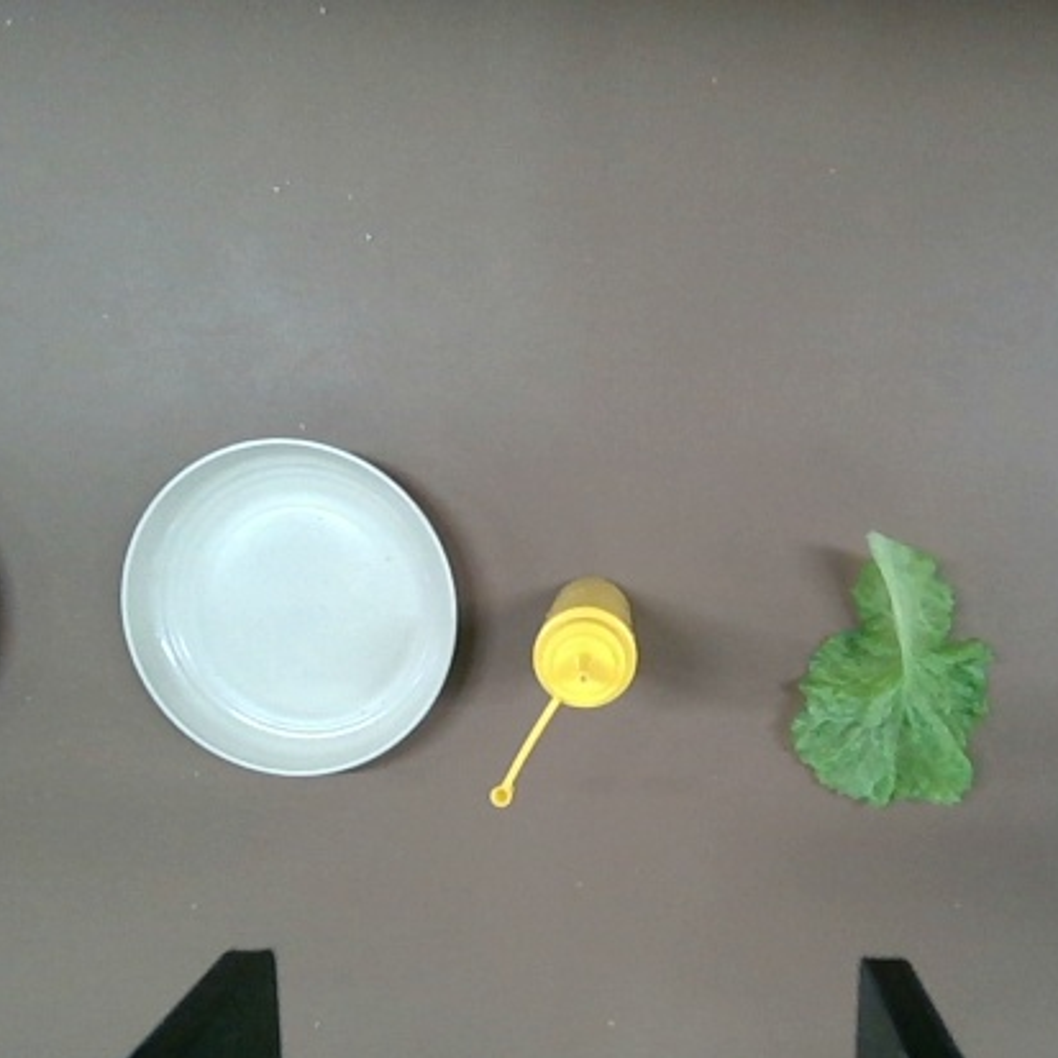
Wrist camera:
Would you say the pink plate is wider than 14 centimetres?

not found

